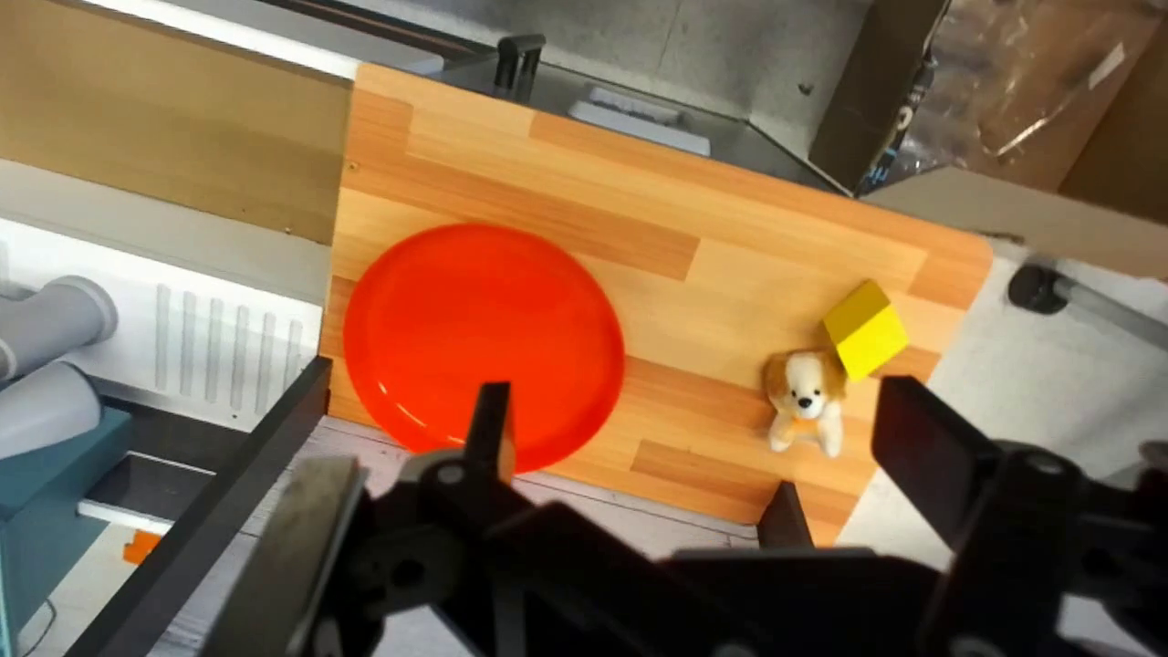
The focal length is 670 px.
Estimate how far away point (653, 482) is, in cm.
49.1
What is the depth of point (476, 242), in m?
0.432
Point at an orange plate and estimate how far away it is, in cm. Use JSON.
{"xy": [484, 338], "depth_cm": 45.4}
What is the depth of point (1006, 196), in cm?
68.7
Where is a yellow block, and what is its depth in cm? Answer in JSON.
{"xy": [867, 332], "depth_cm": 39.6}
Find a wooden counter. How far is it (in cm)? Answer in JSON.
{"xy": [766, 283], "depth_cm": 42.3}
